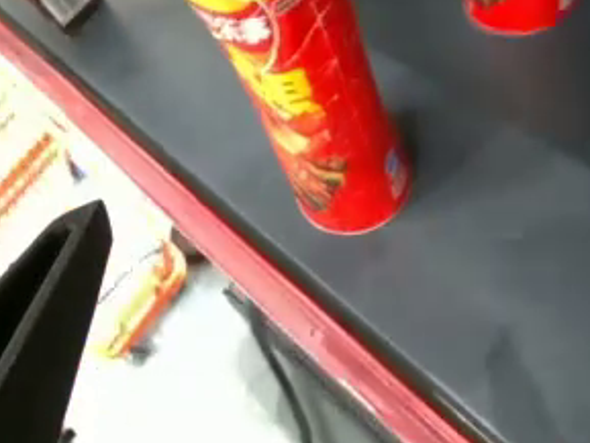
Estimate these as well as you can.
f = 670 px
Quick sanity check: the spot at [390, 397] more than 0.17m out from the camera? (Y/N) -> Y
What's the distance to the spot at [511, 229] from the camera position? Report lengths in m. -> 0.348
Which object has the greater depth, the spot at [286, 143] or the spot at [262, 407]? -> spot at [262, 407]
Which is the closer of the two, the spot at [135, 148] or the spot at [397, 213]? -> spot at [397, 213]
Depth of the spot at [403, 343] from the viewer? Report lengths in m. -> 0.337
From the spot at [397, 213], how far is the spot at [135, 148]? Report lengths in m. -> 0.195
